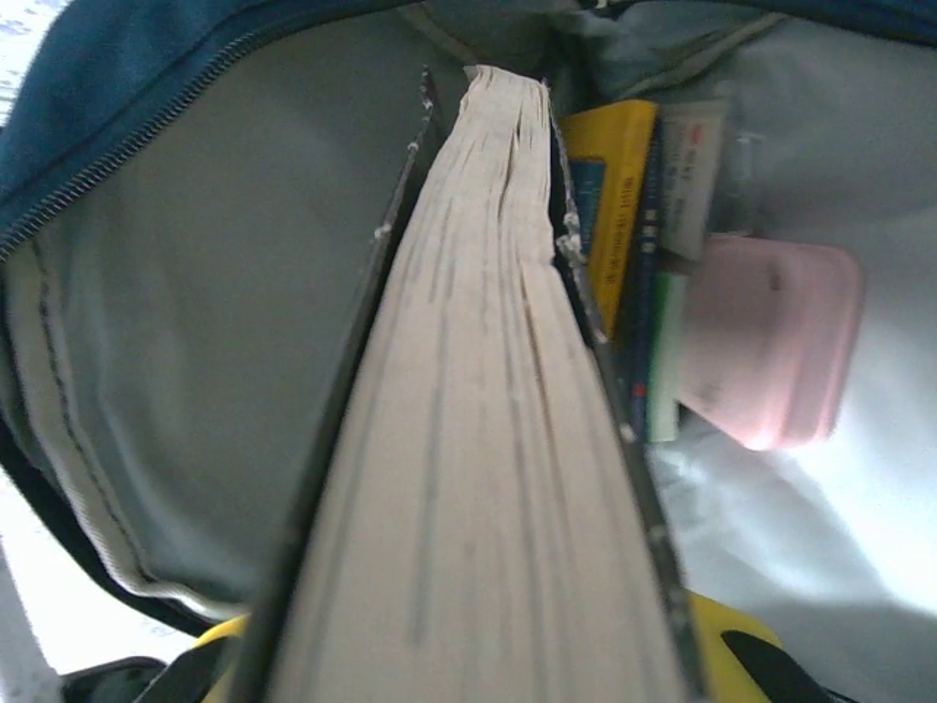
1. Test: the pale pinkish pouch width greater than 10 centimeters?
no
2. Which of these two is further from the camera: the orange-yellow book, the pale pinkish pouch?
It would be the orange-yellow book.
